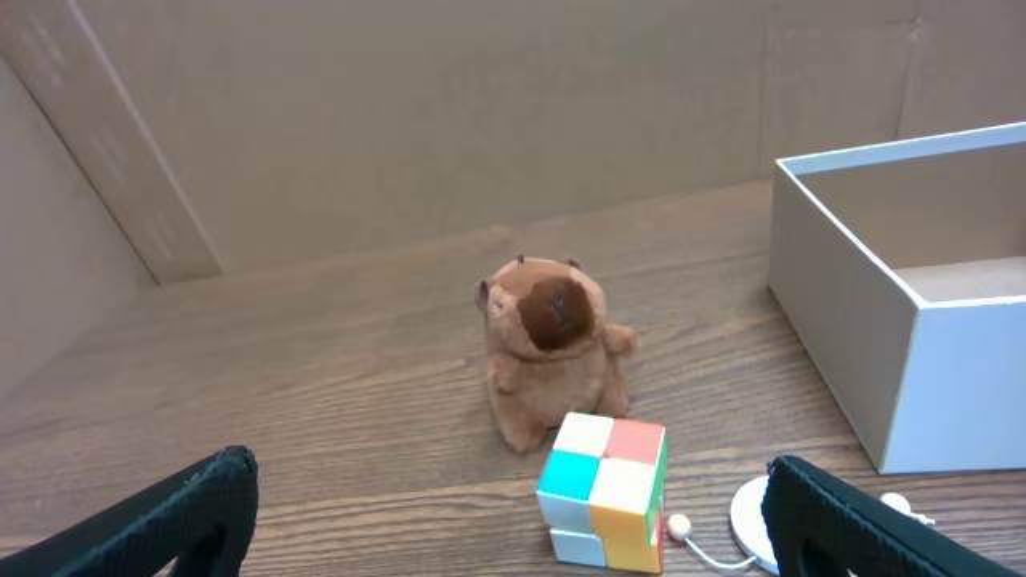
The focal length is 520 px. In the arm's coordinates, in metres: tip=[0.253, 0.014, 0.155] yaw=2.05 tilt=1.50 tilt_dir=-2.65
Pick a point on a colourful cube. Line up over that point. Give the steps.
Colourful cube: at (606, 491)
Where the gripper would land: below the image
Error right in the image ≈ 0.019 m
Error up in the image ≈ 0.084 m
Image right, in the arm's axes = (cos(yaw), sin(yaw)) = (cos(2.05), sin(2.05)) = (-0.461, 0.887)
Image up, in the arm's axes = (-sin(yaw), cos(yaw)) = (-0.887, -0.461)
Move = error right × image right + error up × image up = 0.019 × (-0.461, 0.887) + 0.084 × (-0.887, -0.461) = (-0.083, -0.022) m
Target = tip + move = (0.253, 0.014) + (-0.083, -0.022) = (0.170, -0.008) m
Distance to move = √((-0.083)² + (-0.022)²) = 0.086 m
Lined up before moving (within 0.02 m)? 0.086 ≥ 0.02, so no
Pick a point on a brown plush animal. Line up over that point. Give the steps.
Brown plush animal: at (550, 347)
Where the gripper would land: below the image
Error right in the image ≈ 0.002 m
Error up in the image ≈ 0.158 m
Image right, in the arm's axes = (cos(yaw), sin(yaw)) = (cos(2.05), sin(2.05)) = (-0.461, 0.887)
Image up, in the arm's axes = (-sin(yaw), cos(yaw)) = (-0.887, -0.461)
Move = error right × image right + error up × image up = 0.002 × (-0.461, 0.887) + 0.158 × (-0.887, -0.461) = (-0.141, -0.071) m
Target = tip + move = (0.253, 0.014) + (-0.141, -0.071) = (0.112, -0.057) m
Distance to move = √((-0.141)² + (-0.071)²) = 0.158 m
Lined up before moving (within 0.02 m)? 0.158 ≥ 0.02, so no
